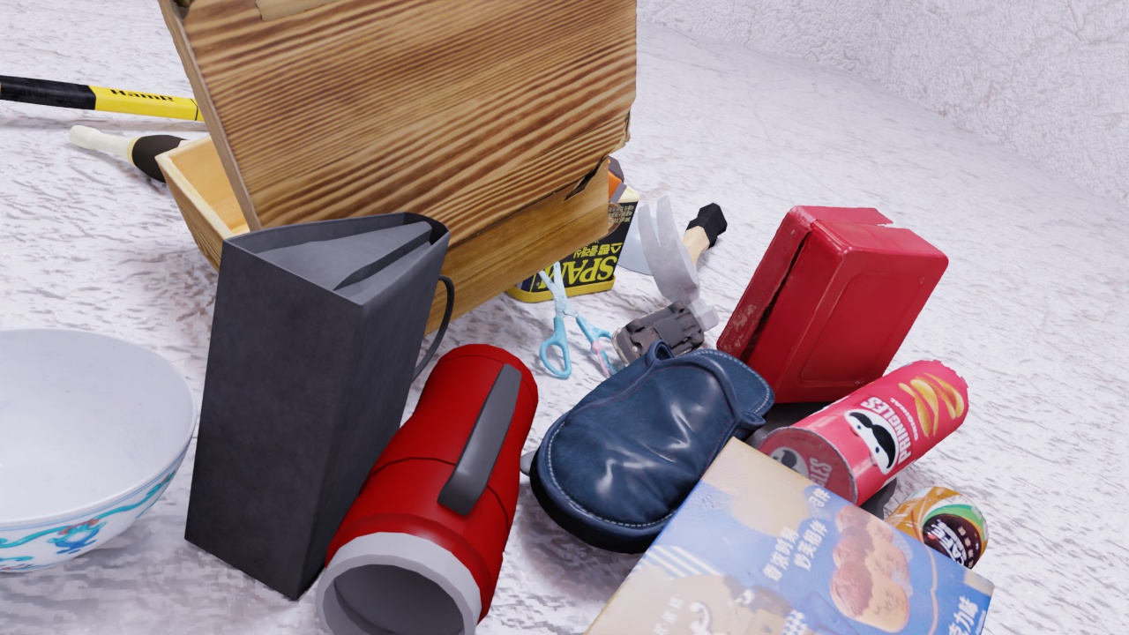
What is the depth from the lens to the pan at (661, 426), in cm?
62.3
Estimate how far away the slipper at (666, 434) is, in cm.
55.6
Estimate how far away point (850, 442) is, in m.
0.567
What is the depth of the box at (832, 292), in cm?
68.4
